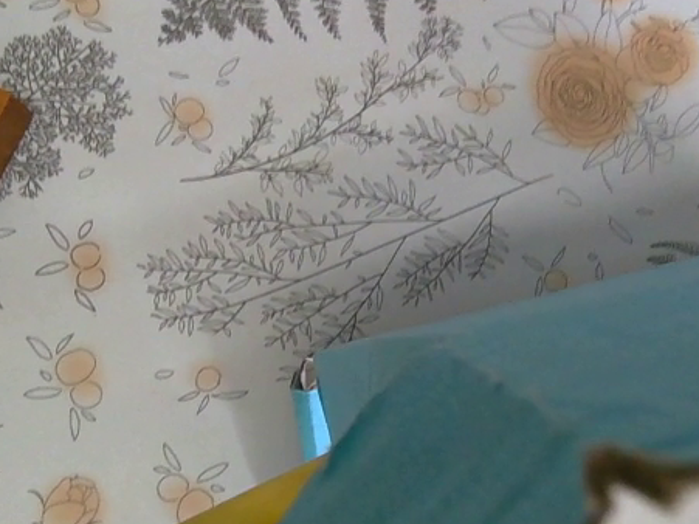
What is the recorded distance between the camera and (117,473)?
202 mm

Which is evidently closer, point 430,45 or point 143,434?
point 143,434

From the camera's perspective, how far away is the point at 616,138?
23.8 centimetres

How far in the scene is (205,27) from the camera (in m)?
0.223

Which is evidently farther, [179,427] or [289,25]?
[289,25]

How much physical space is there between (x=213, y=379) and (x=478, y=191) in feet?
0.388

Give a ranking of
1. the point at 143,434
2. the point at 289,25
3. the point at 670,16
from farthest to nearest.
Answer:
the point at 670,16, the point at 289,25, the point at 143,434

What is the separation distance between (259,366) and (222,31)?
123mm

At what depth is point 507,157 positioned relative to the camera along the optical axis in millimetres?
232

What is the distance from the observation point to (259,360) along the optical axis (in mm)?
212

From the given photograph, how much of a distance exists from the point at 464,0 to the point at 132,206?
5.91 inches

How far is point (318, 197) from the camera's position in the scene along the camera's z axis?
22.1cm

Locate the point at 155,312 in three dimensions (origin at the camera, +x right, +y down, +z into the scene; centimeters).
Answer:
(-6.6, 1.7, 20.9)

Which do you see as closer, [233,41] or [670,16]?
[233,41]

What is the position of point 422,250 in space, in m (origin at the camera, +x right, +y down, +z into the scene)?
(0.027, -0.004, 0.223)

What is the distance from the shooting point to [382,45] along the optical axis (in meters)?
0.230

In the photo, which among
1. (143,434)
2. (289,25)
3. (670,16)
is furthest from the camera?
(670,16)

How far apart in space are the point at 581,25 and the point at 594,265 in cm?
10.0

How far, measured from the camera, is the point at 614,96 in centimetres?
24.0

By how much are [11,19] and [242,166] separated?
0.095m

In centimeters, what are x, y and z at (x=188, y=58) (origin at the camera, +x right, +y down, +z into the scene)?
(-5.9, -7.4, 22.1)

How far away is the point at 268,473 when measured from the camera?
208mm

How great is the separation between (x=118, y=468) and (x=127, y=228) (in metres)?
0.080
